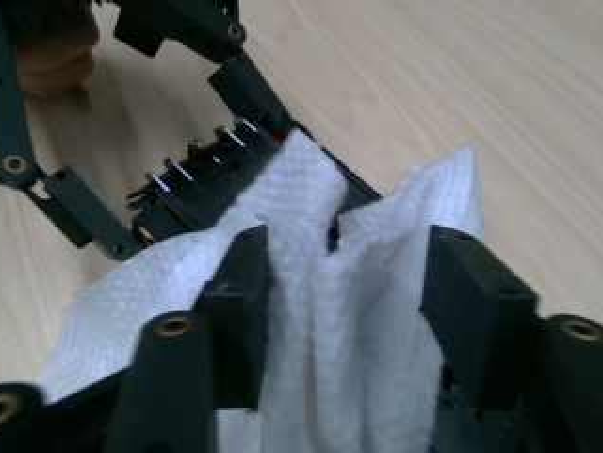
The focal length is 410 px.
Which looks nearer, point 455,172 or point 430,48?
point 455,172

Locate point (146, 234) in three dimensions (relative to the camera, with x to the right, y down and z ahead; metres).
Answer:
(-0.053, 0.003, 0.141)

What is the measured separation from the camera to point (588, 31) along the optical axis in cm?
24.7

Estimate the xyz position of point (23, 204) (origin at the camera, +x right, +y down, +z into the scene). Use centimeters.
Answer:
(-12.1, -0.9, 18.0)

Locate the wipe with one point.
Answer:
(355,321)

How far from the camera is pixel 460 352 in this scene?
75mm

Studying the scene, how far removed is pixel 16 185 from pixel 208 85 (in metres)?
0.125

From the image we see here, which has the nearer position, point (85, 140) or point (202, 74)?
point (85, 140)

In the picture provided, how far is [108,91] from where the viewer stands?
220 mm

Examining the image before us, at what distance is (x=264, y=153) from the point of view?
15.6 centimetres

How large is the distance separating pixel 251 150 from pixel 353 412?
0.333 ft

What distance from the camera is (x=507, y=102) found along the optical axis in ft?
0.696

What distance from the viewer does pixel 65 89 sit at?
0.702 ft

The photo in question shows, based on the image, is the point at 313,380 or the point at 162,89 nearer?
the point at 313,380

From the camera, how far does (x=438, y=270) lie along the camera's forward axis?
8.7 centimetres

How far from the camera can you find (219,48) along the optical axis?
153 millimetres

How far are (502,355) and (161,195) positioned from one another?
4.70 inches

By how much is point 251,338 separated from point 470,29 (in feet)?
0.829
